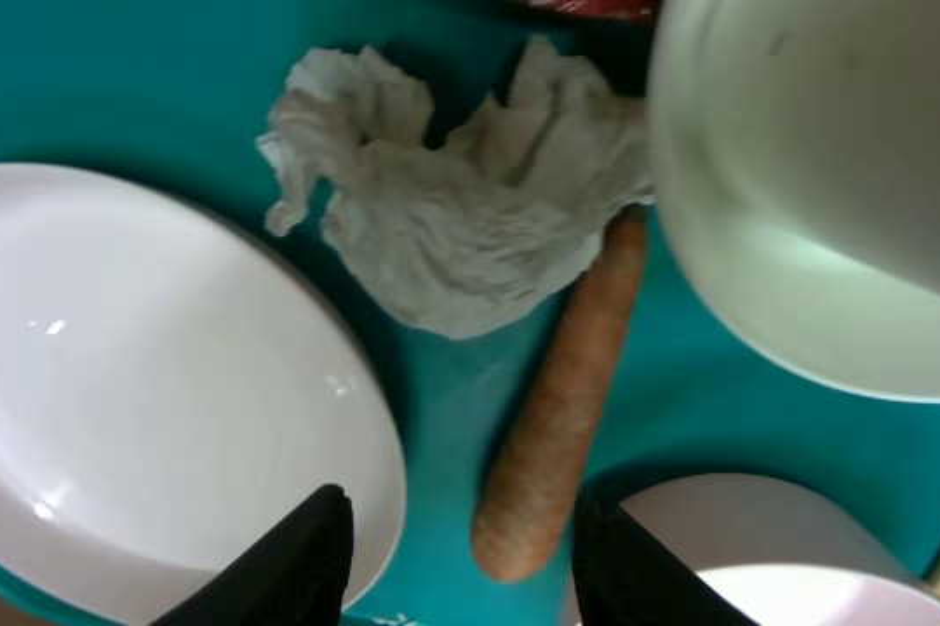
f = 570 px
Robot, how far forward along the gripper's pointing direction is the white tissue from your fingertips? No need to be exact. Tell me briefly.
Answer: It's 4 cm.
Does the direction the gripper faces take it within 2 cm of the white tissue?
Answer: No.
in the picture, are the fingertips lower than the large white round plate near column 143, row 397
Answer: Yes.
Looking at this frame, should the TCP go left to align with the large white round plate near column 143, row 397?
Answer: Yes.
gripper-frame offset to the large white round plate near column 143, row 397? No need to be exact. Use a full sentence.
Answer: It's 11 cm to the left, 4 cm down and 9 cm forward in the gripper's frame.
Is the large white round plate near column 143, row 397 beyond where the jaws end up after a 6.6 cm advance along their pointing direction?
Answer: Yes.
